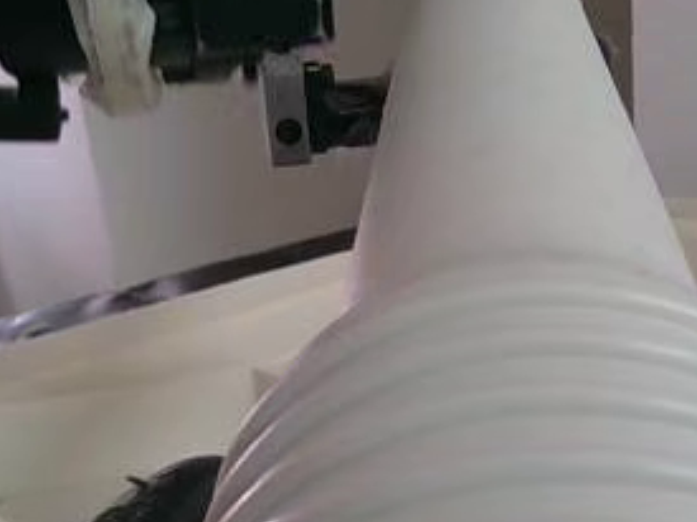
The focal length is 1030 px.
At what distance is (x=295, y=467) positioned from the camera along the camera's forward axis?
0.065 metres

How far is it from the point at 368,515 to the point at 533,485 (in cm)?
1.1

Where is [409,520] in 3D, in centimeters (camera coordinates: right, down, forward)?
(0.4, 1.6, 6.3)

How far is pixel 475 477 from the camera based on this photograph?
0.064 m

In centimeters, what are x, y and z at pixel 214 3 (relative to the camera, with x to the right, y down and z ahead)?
(-2.6, -5.0, 21.2)

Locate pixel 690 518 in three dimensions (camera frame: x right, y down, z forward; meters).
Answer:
(0.021, 0.016, 0.061)

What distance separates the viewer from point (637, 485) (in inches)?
2.47

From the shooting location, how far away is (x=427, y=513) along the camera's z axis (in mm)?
63

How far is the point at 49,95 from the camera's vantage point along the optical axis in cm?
23.6

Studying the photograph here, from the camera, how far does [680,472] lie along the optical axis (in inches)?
2.47

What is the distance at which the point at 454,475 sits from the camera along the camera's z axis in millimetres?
64

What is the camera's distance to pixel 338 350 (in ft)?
0.225

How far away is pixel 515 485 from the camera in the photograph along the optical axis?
2.50 inches
